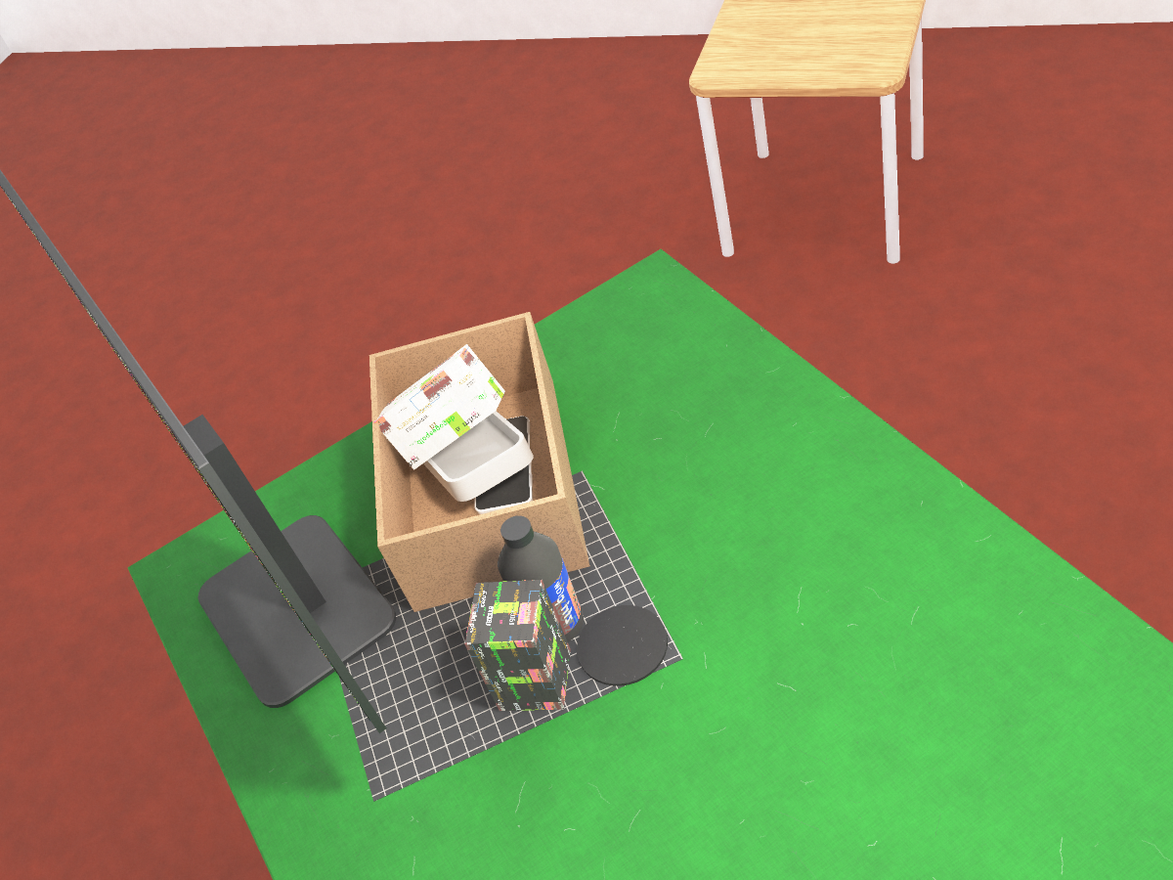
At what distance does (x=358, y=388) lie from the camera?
9.226ft

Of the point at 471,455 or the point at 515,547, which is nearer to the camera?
the point at 515,547

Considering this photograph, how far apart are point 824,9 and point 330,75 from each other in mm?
1816

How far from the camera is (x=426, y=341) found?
1453 mm

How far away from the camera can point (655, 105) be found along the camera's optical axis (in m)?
3.337

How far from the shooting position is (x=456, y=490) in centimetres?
134.9

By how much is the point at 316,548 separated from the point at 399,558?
0.627 ft

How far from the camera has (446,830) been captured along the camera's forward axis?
3.791ft

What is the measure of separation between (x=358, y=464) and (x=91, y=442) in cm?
163.9

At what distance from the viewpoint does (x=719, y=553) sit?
4.276 ft

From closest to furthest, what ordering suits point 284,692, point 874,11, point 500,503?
point 284,692 < point 500,503 < point 874,11

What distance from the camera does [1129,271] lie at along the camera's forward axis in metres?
2.541

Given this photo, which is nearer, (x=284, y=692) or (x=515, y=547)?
(x=515, y=547)

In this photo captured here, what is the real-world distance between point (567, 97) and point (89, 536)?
1760 millimetres

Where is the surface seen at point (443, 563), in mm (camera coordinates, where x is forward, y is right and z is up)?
(1287, -151, -131)

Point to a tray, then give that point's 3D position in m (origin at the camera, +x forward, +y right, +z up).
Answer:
(481,458), at (1.417, -0.122, -0.021)

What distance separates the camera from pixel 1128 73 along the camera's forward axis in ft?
9.793

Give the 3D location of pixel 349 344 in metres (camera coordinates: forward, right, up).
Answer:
(2.926, -0.570, 0.229)

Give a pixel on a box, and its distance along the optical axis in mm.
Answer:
[440, 407], 1363 mm
